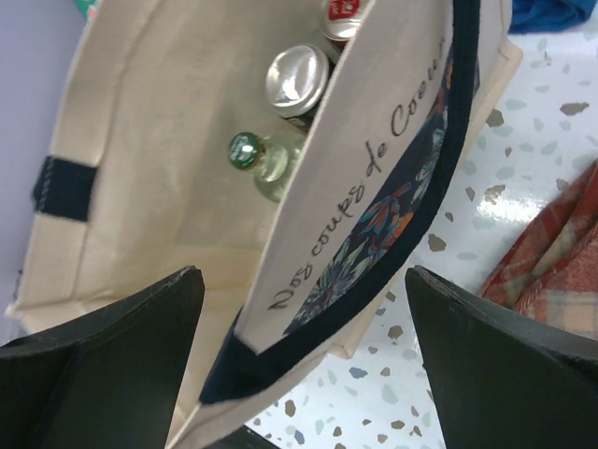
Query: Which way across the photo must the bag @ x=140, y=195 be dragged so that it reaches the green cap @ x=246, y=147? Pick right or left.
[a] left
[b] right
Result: [b] right
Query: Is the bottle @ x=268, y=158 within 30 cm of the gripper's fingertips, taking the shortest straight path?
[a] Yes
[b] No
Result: [a] Yes
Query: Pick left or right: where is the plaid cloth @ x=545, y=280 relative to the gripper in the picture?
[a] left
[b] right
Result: [b] right
